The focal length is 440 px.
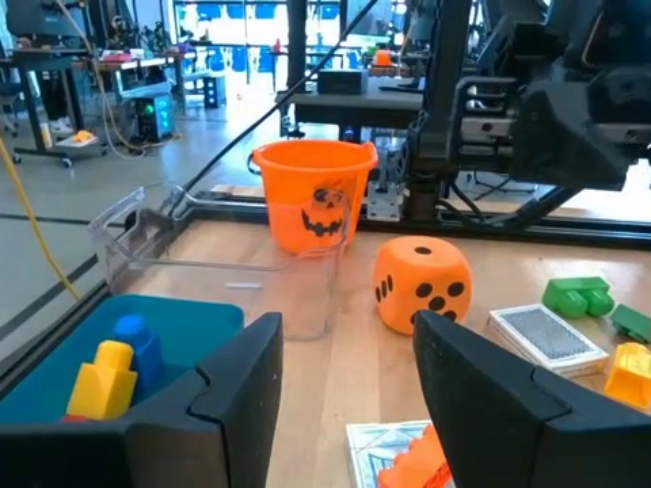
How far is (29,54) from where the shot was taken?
3.840m

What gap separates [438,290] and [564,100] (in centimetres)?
22.3

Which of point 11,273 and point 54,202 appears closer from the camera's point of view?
point 11,273

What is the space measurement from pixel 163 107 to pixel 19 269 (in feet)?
9.846

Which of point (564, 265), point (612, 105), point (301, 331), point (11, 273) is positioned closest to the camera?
point (612, 105)

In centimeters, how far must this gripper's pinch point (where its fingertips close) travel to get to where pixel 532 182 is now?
20.7

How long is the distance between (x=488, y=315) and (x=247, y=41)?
16.968ft

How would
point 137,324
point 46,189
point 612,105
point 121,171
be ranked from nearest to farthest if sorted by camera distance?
1. point 612,105
2. point 137,324
3. point 46,189
4. point 121,171

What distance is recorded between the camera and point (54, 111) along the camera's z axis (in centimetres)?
441.0

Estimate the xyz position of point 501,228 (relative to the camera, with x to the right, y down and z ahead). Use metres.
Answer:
(0.264, -0.023, 0.675)

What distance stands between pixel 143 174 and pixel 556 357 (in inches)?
155.68

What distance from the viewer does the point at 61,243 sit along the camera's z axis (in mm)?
2562

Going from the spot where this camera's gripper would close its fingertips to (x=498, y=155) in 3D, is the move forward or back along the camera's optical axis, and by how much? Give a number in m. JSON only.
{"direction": "forward", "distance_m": 0.184}

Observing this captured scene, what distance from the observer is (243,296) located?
20.00 inches

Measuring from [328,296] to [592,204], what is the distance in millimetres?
525

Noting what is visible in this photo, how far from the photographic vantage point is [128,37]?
4.560 meters

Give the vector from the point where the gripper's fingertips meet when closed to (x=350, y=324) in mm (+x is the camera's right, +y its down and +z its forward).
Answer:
(21, 65, 357)

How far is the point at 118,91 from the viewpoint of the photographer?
4481 millimetres

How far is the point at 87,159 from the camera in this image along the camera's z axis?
166.72 inches

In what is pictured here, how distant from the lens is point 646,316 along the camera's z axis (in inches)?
17.92

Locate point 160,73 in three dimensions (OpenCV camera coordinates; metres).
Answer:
(-1.921, -1.980, 5.027)

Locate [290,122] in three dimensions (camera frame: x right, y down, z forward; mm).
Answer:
(-94, -324, 1173)

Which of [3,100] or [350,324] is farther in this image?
[3,100]

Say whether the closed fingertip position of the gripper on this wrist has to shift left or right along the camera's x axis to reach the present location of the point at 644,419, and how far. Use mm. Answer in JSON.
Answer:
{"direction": "right", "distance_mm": 36}

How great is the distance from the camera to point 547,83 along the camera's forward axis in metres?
0.248

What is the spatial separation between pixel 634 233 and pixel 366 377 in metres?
0.522

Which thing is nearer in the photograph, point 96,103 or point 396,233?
point 396,233
